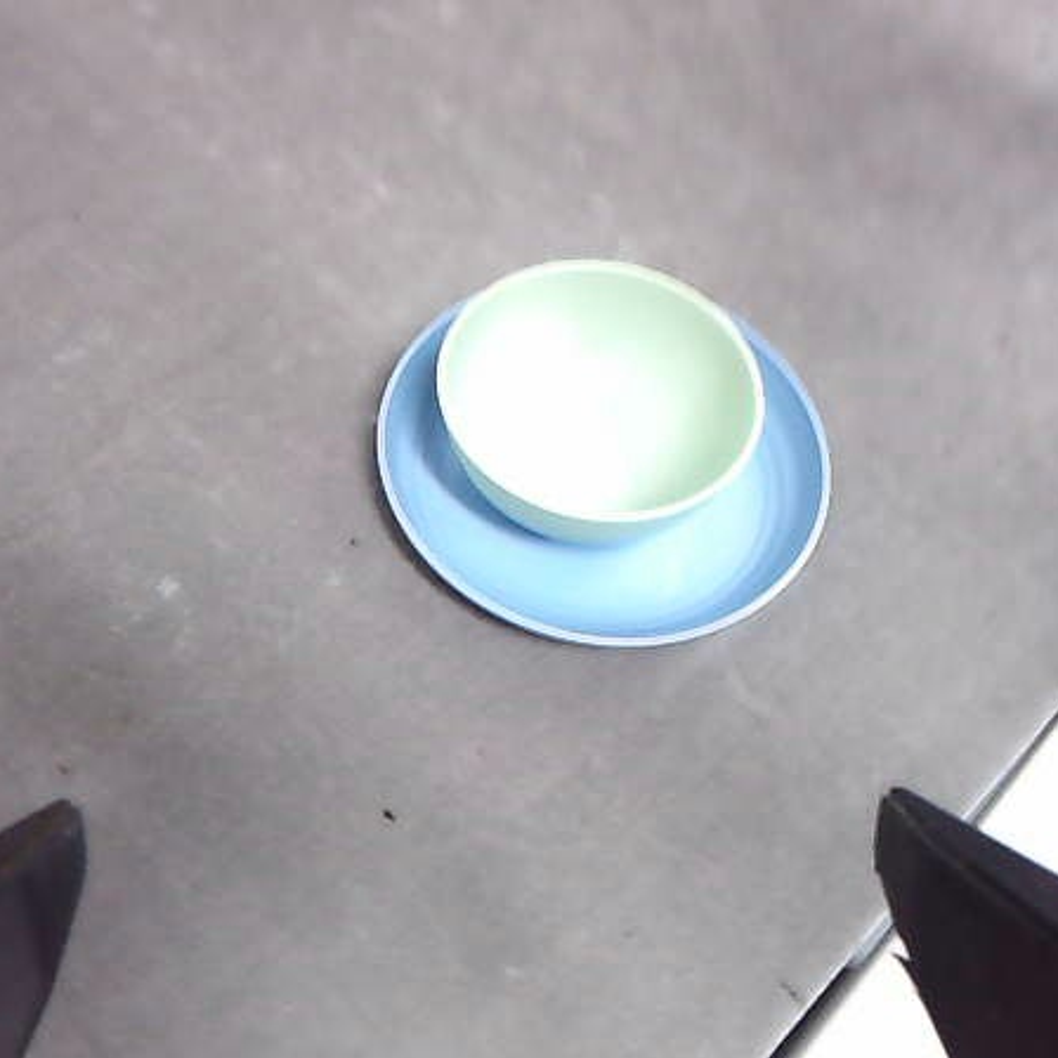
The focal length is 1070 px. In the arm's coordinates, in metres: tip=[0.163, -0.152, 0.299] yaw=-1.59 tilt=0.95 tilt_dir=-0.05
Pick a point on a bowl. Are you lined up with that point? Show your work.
Bowl: pixel (601, 402)
Where the gripper would land if it went straight down: below the image
Offset right in the image ≈ 0.064 m
Offset up in the image ≈ 0.307 m
Image right, in the arm's axes = (cos(yaw), sin(yaw)) = (cos(-1.59), sin(-1.59)) = (-0.019, -1.000)
Image up, in the arm's axes = (-sin(yaw), cos(yaw)) = (1.000, -0.019)
Move = offset right × image right + offset up × image up = 0.064 × (-0.019, -1.000) + 0.307 × (1.000, -0.019) = (0.306, -0.070) m
New position = tip + move = (0.163, -0.152) + (0.306, -0.070) = (0.469, -0.222) m
Length of the move = √(0.306² + (-0.070)²) = 0.314 m
Lined up (within 0.02 m)? 0.314 ≥ 0.02, so no
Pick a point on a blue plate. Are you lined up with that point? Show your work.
Blue plate: pixel (681, 584)
Where the gripper would land if it went straight down: below the image
Offset right in the image ≈ 0.091 m
Offset up in the image ≈ 0.203 m
Image right, in the arm's axes = (cos(yaw), sin(yaw)) = (cos(-1.59), sin(-1.59)) = (-0.019, -1.000)
Image up, in the arm's axes = (-sin(yaw), cos(yaw)) = (1.000, -0.019)
Move = offset right × image right + offset up × image up = 0.091 × (-0.019, -1.000) + 0.203 × (1.000, -0.019) = (0.201, -0.095) m
New position = tip + move = (0.163, -0.152) + (0.201, -0.095) = (0.364, -0.247) m
Length of the move = √(0.201² + (-0.095)²) = 0.222 m
Lined up (within 0.02 m)? 0.222 ≥ 0.02, so no
